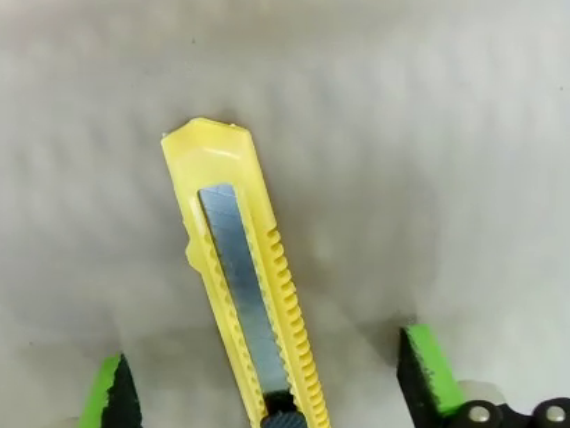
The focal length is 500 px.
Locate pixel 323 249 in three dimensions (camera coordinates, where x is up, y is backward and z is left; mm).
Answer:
(-10, -140, -11)

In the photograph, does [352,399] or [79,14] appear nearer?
[79,14]

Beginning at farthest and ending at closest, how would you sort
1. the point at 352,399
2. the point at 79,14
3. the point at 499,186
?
the point at 352,399 → the point at 499,186 → the point at 79,14

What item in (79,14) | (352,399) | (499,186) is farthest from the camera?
(352,399)

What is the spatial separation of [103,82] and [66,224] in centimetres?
4.3

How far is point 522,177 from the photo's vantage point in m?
0.135

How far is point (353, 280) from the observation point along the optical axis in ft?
0.471

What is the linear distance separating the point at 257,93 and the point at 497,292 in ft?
0.311

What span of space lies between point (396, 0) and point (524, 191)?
66 mm

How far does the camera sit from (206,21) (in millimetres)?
118

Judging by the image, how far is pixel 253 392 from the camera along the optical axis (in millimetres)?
146

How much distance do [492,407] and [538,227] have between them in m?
0.064

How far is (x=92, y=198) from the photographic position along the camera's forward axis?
0.433ft

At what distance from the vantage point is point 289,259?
5.53 inches

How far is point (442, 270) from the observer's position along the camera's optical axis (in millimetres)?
144

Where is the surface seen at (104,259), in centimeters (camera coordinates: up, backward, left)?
(-1.3, -13.8, 5.2)

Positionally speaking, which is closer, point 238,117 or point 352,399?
point 238,117

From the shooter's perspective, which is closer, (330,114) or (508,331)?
(330,114)

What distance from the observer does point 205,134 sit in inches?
4.77

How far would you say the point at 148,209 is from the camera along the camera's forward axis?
0.134 m

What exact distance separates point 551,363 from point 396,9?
0.433 ft

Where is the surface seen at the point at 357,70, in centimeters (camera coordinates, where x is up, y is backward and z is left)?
(3.6, -12.4, -1.9)
